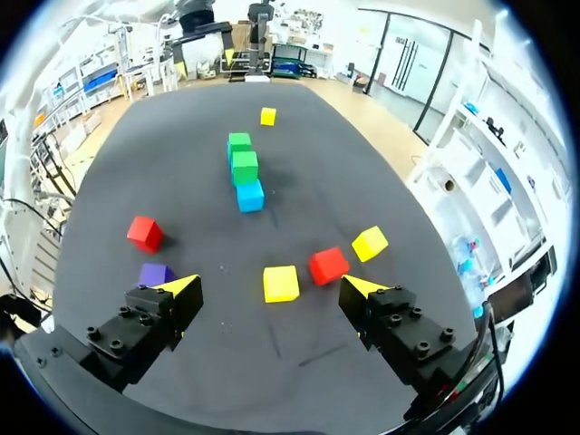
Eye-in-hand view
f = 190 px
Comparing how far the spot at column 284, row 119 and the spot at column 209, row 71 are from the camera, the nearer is the spot at column 284, row 119.
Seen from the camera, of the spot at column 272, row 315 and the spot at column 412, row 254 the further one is the spot at column 412, row 254.
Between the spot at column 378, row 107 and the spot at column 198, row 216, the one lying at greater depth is the spot at column 378, row 107.
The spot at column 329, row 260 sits 0.191 meters from the camera.
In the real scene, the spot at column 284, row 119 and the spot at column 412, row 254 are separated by 0.399 meters, point to point.
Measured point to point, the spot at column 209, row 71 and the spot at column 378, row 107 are 3.453 meters apart.
